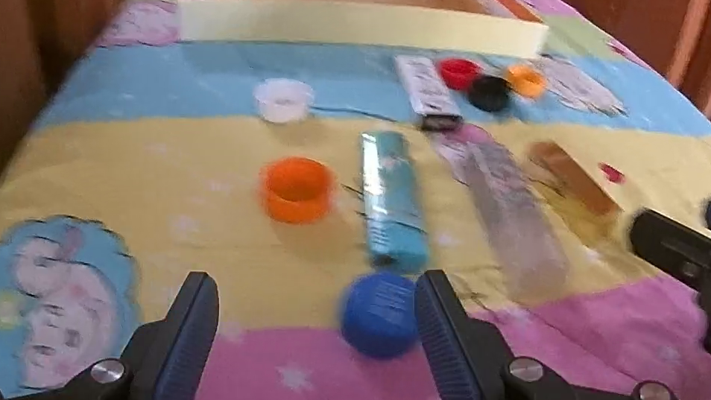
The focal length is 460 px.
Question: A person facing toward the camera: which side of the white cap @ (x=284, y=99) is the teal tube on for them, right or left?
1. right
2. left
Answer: 2

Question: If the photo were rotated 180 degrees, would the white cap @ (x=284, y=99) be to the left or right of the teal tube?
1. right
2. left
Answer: 1

